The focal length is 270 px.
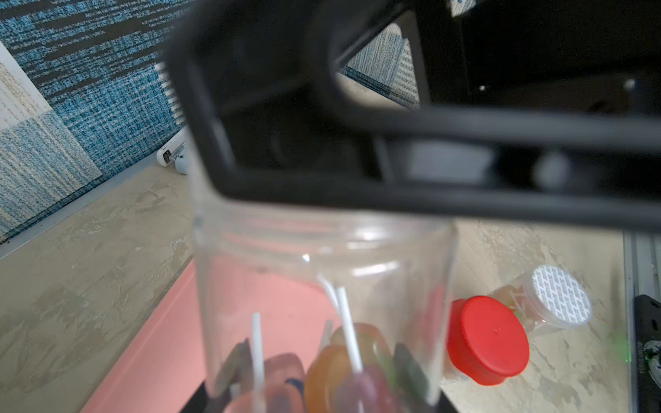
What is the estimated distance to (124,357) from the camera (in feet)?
0.890

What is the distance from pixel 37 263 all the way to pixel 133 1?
1.086 ft

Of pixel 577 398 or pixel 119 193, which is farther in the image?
pixel 119 193

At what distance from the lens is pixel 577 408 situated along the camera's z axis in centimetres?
31.0

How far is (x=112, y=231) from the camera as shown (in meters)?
0.347

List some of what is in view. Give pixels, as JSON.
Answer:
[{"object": "clear jar", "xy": [325, 307]}]

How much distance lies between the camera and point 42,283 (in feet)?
0.984

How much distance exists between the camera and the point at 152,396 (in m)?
0.255

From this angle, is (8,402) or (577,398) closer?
(8,402)

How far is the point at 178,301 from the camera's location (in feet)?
1.007

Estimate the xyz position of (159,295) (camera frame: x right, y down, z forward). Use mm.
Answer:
(-204, 99, 311)

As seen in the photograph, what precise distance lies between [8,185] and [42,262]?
10.0 cm

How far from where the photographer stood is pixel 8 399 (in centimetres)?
24.1

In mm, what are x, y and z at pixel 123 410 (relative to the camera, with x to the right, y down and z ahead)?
(-198, 183, 247)

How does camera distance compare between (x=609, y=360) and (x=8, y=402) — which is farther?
(x=609, y=360)

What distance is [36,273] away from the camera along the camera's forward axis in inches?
12.01

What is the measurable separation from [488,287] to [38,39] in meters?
0.617

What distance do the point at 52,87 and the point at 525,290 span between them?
56.5 cm
